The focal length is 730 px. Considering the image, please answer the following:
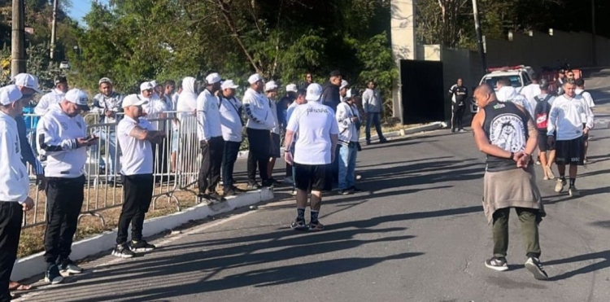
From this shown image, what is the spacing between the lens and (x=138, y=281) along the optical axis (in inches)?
288

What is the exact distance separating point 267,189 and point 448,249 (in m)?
4.55

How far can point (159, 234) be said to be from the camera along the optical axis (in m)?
9.55

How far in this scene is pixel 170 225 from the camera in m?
9.82

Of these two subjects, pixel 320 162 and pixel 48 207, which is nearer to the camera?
pixel 48 207

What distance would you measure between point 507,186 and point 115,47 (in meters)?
30.9

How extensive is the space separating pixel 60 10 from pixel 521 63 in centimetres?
4061

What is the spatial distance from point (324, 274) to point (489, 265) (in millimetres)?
1698

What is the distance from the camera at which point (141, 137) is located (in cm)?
812

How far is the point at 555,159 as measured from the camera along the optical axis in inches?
482

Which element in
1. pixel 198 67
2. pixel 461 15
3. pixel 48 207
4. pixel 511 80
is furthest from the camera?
pixel 461 15

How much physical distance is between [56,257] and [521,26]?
51.1m

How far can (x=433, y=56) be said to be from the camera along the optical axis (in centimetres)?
2755

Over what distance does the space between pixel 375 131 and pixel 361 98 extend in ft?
8.78

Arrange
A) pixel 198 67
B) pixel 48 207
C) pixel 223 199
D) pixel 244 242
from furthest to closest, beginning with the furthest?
pixel 198 67 → pixel 223 199 → pixel 244 242 → pixel 48 207

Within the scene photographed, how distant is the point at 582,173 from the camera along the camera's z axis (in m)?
14.2

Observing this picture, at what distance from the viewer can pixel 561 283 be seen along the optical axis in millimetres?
6953

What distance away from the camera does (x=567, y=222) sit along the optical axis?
388 inches

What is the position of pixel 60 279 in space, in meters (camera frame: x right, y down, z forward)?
(-2.45, 1.29, 7.28)

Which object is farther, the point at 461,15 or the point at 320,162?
the point at 461,15

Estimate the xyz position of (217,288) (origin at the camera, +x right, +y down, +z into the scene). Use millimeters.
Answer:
(-838, 1317, 6969)

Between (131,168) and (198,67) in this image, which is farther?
(198,67)

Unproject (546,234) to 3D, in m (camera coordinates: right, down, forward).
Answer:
(3.01, 1.04, 9.05)
